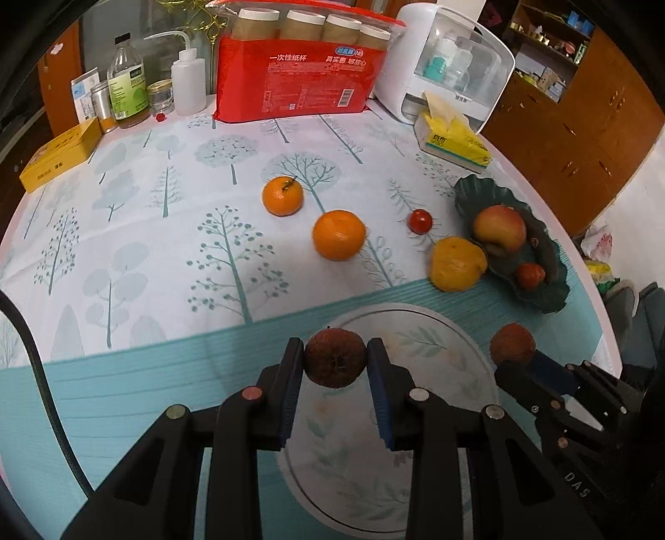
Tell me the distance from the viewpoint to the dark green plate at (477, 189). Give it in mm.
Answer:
approximately 333 millimetres
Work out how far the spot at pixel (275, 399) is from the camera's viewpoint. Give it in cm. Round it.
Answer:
approximately 8 centimetres
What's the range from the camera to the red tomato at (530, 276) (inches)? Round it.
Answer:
approximately 10 inches
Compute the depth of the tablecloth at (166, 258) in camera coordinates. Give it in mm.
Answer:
approximately 196 millimetres
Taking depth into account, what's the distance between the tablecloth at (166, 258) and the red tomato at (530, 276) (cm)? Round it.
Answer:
approximately 40 centimetres
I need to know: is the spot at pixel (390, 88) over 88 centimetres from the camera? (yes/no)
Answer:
no
